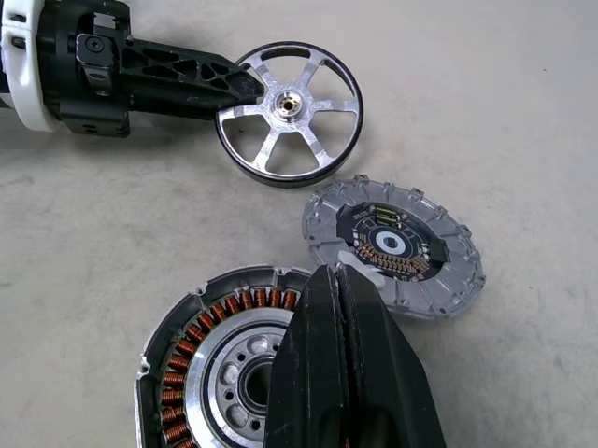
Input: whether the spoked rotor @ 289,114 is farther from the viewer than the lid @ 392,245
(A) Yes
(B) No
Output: A
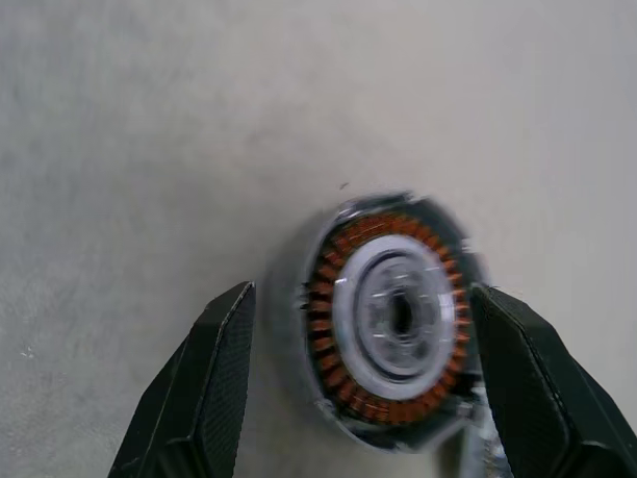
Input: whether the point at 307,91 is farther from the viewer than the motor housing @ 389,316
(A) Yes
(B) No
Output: A
